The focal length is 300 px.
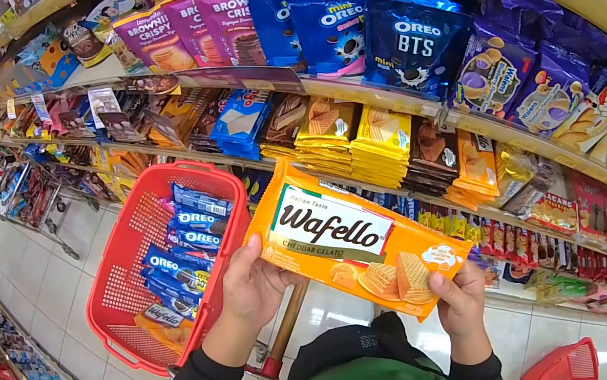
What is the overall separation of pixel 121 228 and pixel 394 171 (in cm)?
55.8

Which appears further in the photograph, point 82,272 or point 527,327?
point 82,272

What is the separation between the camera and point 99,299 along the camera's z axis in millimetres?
478

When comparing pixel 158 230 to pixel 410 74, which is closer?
pixel 410 74

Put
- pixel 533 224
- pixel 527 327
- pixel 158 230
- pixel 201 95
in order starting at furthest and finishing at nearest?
pixel 527 327
pixel 201 95
pixel 158 230
pixel 533 224

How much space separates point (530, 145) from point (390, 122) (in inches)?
9.39

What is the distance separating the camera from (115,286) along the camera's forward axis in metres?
0.53

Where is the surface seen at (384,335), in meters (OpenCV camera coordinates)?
(0.127, 0.221, 0.414)

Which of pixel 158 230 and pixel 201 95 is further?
pixel 201 95

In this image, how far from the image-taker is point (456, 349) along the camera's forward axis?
0.27 m

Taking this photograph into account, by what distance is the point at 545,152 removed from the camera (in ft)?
1.19

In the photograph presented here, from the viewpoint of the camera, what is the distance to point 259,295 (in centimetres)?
28.4

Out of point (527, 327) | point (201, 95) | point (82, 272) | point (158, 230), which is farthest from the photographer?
point (82, 272)

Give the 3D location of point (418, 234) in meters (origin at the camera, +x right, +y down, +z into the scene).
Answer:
(0.102, 0.038, 0.251)

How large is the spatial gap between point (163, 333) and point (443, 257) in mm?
559

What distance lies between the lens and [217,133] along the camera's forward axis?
0.58m

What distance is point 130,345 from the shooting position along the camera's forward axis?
0.44 meters

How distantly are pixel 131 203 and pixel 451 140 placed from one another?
651mm

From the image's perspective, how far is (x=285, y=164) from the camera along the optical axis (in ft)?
0.82

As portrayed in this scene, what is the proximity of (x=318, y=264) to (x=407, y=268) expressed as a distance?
3.25 inches

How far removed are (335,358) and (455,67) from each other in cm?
43.5

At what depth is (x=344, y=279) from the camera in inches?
10.48

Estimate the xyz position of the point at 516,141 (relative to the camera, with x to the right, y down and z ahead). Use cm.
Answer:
(32.4, -8.4, 37.3)
